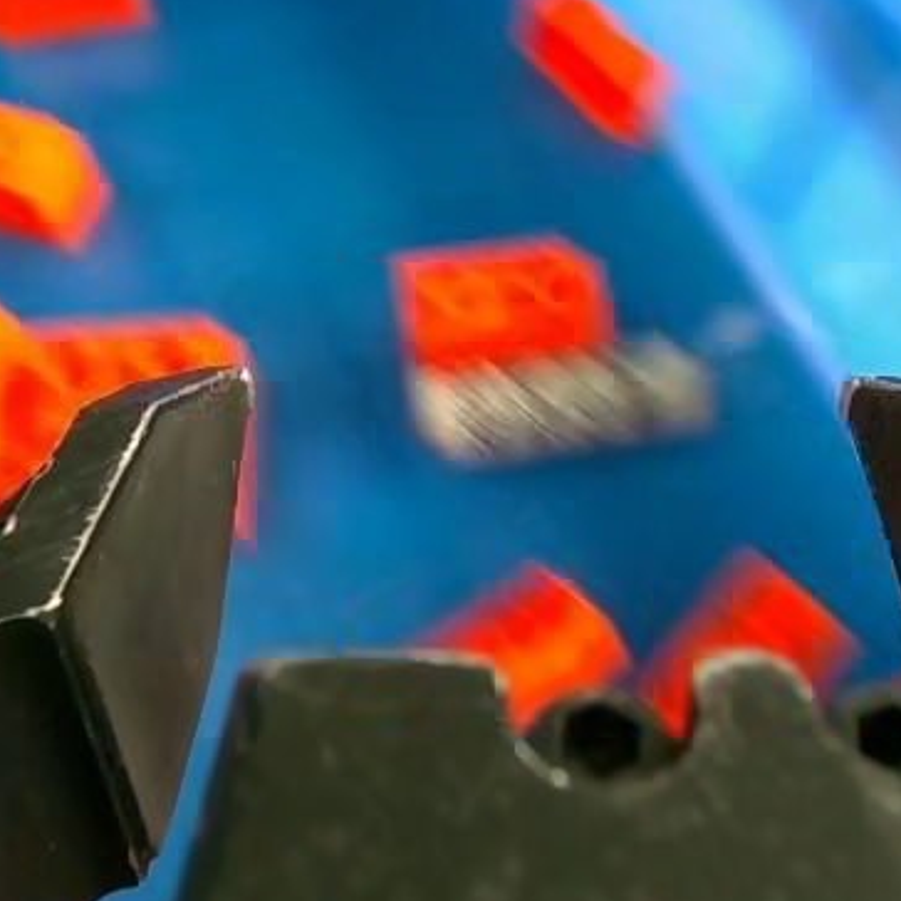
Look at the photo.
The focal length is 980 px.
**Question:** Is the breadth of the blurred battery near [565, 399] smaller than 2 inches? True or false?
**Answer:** True.

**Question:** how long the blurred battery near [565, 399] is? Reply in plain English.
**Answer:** I'd say 2.1 inches.

